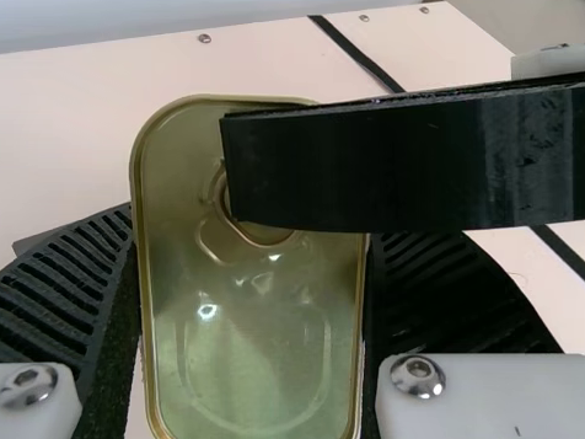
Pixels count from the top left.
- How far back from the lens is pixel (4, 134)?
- 36.7 cm
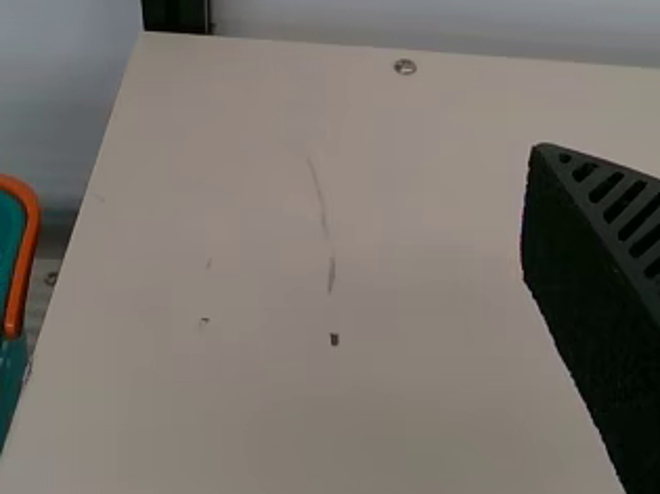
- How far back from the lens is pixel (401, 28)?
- 55.8 cm
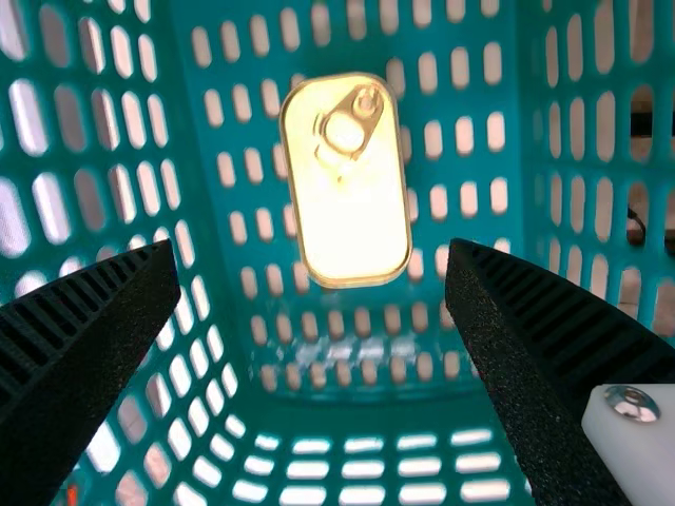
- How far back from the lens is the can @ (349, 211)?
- 20.7 cm
